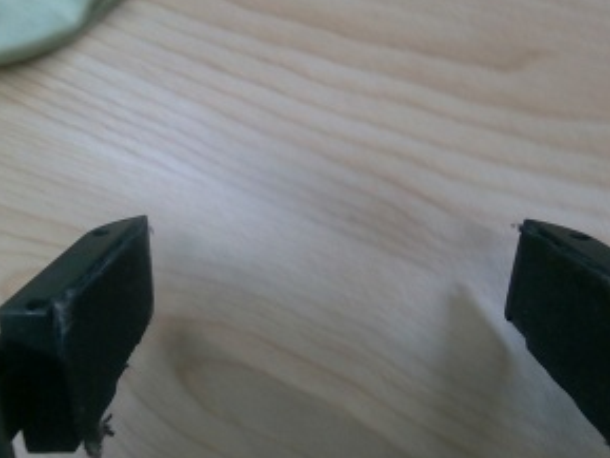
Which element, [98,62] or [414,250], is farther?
[98,62]

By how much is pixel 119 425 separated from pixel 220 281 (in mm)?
39

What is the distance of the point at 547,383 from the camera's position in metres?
0.10

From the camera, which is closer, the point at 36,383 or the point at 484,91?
the point at 36,383

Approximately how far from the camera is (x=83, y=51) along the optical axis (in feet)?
0.47

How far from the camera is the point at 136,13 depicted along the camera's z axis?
0.15m

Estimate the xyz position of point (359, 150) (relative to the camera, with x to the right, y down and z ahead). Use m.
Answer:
(0.015, -0.022, 0.131)

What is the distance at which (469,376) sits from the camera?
0.10 meters

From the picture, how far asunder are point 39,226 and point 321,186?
3.00 inches

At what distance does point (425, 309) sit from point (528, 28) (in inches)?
4.14

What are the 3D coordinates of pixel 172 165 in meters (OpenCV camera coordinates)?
(-0.037, -0.018, 0.127)

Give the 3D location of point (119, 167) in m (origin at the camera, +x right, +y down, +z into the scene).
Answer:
(-0.052, -0.017, 0.126)

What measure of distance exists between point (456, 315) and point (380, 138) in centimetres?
5.3

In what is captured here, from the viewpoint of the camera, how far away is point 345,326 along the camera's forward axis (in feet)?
0.36

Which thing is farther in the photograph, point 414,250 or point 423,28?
point 423,28

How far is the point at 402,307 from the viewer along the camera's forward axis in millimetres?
112

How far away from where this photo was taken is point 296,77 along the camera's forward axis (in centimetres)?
14.2

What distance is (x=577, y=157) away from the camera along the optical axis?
0.13m

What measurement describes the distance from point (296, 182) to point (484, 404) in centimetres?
7.0

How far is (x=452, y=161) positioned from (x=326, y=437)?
80mm

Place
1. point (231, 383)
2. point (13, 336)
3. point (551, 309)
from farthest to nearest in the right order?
point (231, 383) > point (551, 309) > point (13, 336)

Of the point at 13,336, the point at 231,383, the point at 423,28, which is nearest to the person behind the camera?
the point at 13,336

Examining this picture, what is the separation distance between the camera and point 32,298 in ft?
0.20
